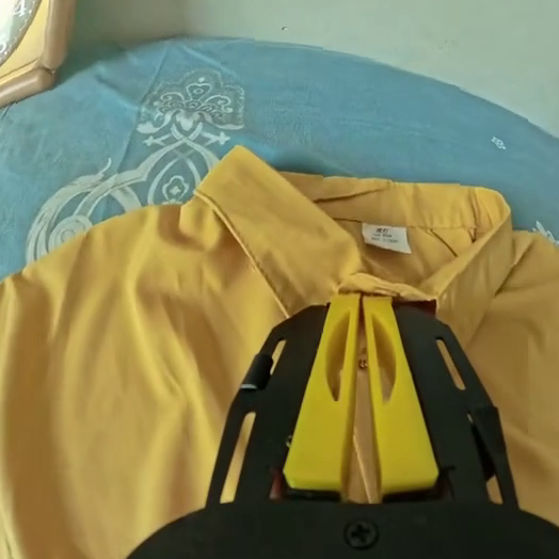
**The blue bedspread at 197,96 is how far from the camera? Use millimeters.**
304

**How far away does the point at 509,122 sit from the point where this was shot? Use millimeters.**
374

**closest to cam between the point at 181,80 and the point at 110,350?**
point at 110,350

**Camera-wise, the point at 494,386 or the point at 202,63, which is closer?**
point at 494,386

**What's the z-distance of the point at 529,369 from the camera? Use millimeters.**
185

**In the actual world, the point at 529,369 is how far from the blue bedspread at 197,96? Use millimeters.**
430

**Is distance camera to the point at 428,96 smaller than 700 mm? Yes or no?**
Yes

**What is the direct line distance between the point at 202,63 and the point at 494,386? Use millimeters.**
477

